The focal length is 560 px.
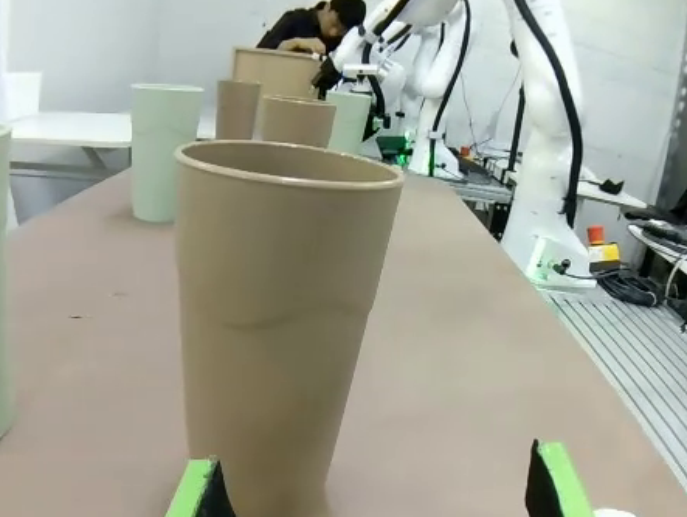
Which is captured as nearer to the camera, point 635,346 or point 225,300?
point 225,300

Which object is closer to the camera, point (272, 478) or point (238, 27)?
point (272, 478)

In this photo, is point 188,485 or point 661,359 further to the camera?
point 661,359

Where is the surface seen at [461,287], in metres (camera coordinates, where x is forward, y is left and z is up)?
(0.586, -0.125, -0.030)

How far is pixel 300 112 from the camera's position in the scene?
610 mm

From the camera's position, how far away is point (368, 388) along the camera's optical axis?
364 mm

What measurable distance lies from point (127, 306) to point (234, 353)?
0.267 m

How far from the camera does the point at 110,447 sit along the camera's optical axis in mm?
264

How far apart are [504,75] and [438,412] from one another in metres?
3.563

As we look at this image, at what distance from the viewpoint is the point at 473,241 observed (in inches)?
30.87

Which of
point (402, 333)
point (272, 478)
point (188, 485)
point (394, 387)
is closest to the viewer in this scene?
point (188, 485)

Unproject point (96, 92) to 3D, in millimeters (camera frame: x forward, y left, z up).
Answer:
(2639, 1262, 883)

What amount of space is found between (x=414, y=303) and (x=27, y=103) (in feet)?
5.257

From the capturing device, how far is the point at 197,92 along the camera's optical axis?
24.54 inches

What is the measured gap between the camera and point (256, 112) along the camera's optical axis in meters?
1.091

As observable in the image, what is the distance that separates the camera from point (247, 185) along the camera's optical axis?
0.171 m

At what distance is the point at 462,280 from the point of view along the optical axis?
0.610 m

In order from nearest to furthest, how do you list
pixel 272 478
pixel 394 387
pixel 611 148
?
pixel 272 478
pixel 394 387
pixel 611 148

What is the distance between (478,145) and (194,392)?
318.9 centimetres

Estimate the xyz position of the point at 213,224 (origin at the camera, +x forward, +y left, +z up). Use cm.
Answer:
(18.1, 4.3, 1.2)

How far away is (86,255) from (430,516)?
0.423 m

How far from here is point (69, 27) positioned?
2.181 meters

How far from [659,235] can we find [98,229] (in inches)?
48.41
